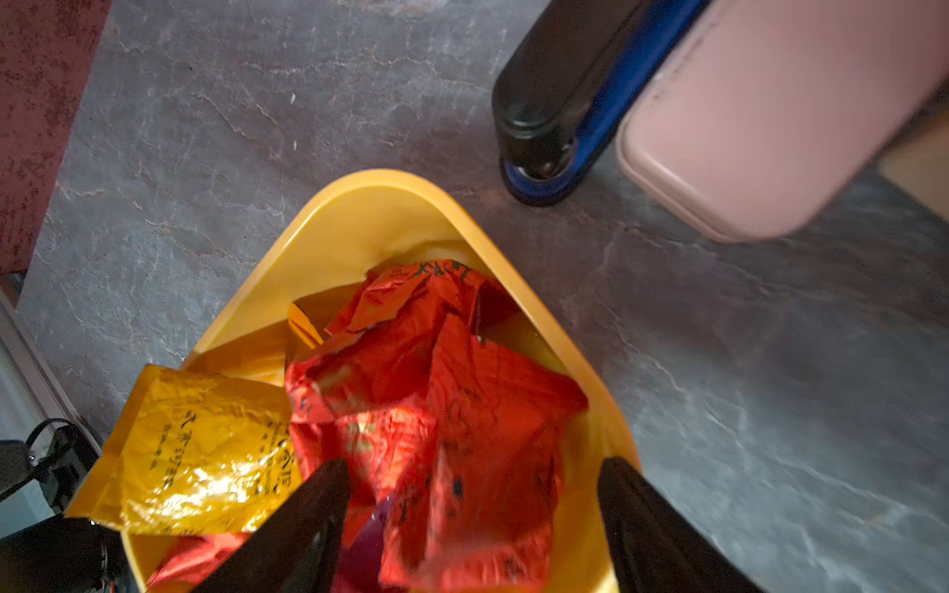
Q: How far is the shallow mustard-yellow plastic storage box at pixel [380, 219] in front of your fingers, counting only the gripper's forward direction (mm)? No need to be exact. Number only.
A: 77
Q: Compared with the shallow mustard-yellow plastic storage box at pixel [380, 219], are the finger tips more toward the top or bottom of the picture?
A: bottom
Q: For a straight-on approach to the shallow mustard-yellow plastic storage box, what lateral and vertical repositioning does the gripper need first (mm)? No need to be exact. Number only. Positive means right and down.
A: [-39, -51]
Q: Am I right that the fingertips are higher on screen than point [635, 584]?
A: yes
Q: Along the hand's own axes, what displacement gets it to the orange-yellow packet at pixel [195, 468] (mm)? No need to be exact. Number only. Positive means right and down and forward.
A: [-111, 31, 27]
